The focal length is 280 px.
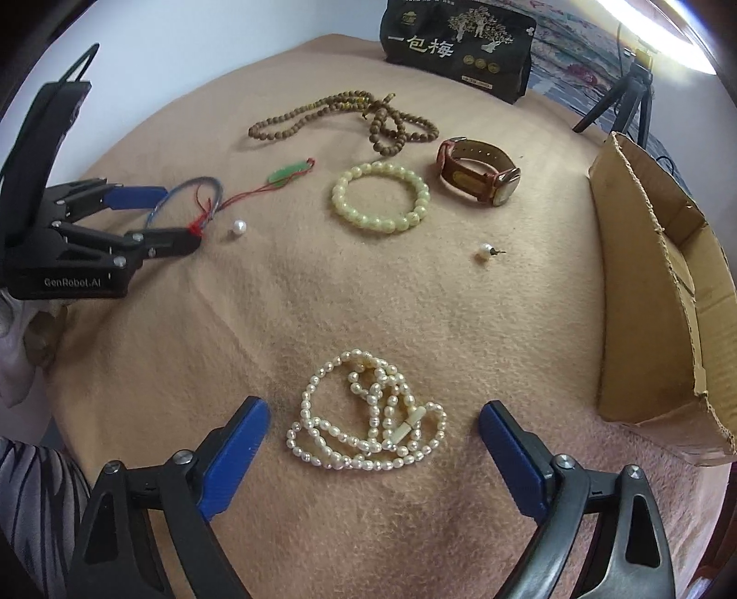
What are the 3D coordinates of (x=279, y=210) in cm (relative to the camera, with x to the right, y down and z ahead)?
(-5.5, -6.6, 15.6)

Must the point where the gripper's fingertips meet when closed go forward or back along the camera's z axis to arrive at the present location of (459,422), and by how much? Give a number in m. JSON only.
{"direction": "back", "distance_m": 0.020}

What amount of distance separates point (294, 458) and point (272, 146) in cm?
22.1

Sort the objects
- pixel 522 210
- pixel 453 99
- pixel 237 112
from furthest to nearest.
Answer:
1. pixel 453 99
2. pixel 237 112
3. pixel 522 210

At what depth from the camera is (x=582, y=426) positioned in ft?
0.34

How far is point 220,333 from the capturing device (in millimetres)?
124

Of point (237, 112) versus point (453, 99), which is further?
point (453, 99)

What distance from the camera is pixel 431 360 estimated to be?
0.12m

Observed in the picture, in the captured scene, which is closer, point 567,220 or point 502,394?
point 502,394

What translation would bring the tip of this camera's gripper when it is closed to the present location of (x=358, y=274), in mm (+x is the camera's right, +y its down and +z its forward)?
(-7, -59, 8)

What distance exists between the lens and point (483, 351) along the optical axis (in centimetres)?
12.2

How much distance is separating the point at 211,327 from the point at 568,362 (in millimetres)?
182

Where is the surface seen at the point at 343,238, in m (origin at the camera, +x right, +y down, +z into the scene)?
(-0.015, -0.043, 0.146)

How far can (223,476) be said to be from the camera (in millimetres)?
68

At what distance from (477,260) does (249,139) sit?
0.21 meters

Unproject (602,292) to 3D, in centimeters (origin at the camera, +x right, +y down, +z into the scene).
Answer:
(14.9, -1.8, 13.7)

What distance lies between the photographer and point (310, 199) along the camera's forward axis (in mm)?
160

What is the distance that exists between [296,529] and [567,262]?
204 millimetres

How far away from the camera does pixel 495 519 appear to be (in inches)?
3.55

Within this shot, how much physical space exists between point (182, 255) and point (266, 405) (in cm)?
11.1

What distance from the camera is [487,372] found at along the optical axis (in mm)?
117

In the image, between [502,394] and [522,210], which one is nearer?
[502,394]

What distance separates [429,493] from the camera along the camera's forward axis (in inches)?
3.81

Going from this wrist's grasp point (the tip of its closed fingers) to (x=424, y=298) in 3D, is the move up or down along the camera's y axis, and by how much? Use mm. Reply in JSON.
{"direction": "up", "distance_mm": 47}

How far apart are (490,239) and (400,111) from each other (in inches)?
6.86

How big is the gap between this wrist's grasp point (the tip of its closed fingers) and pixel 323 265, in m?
0.07

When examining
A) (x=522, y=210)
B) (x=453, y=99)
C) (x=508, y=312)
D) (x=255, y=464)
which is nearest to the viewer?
(x=255, y=464)
